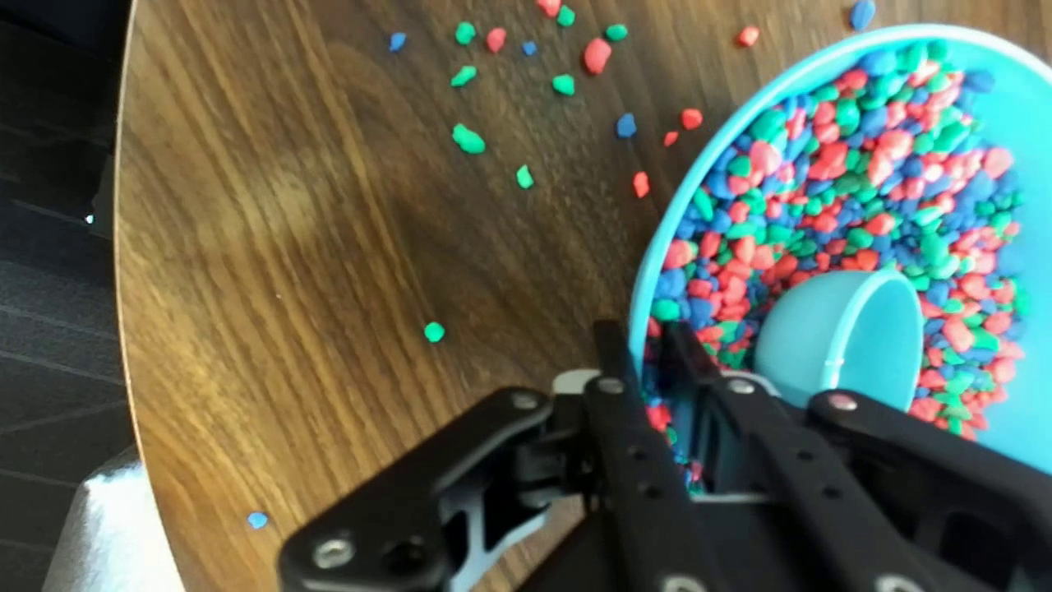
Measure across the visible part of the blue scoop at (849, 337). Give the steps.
Actual span ≈ 5.3 cm
Opposite edges: (760, 334), (921, 341)
Apparent span = sqrt((921 - 760)^2 + (341 - 334)^2) = 161 px
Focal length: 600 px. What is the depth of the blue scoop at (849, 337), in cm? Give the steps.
Distance from the camera = focal length * actual span / apparent span = 600 * 5.3 / 161 = 19.8 cm
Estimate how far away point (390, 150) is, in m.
0.19
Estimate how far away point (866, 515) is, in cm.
8.2
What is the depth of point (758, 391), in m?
0.13
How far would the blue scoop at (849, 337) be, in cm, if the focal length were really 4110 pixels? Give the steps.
Distance from the camera = focal length * actual span / apparent span = 4110 * 5.3 / 161 = 135.3 cm
